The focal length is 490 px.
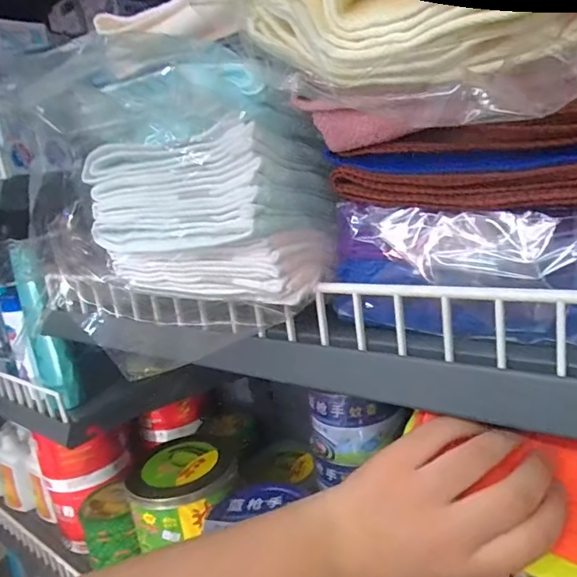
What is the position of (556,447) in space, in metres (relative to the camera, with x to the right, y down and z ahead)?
(0.152, 0.090, 0.276)

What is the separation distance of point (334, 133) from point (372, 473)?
0.648 feet

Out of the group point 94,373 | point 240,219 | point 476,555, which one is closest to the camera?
point 476,555

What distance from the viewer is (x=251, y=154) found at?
0.947 feet

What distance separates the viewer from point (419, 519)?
0.253 m

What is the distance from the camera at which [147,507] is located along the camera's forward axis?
0.590 meters

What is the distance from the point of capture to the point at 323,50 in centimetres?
25.2

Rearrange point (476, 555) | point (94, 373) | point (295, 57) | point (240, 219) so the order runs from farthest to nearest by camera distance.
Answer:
point (94, 373) > point (240, 219) > point (295, 57) > point (476, 555)

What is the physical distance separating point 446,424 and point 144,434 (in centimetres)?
71.3

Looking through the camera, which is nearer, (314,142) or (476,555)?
(476,555)

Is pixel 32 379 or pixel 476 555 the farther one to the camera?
pixel 32 379

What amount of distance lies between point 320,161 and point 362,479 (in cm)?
20.2

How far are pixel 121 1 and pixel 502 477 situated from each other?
0.865 meters

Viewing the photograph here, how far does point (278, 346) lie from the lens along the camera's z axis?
0.369 meters

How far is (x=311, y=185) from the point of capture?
32.0 centimetres

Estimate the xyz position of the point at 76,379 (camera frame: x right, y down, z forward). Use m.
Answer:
(-0.273, 0.117, 0.627)

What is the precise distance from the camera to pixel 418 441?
0.273 m

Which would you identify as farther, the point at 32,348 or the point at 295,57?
the point at 32,348

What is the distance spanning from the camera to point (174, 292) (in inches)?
14.87

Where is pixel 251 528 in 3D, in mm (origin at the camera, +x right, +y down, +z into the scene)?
(-22, 145, 293)

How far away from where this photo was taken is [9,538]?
110.9 centimetres

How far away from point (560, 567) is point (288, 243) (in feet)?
0.752

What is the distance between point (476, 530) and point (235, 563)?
13.8 cm
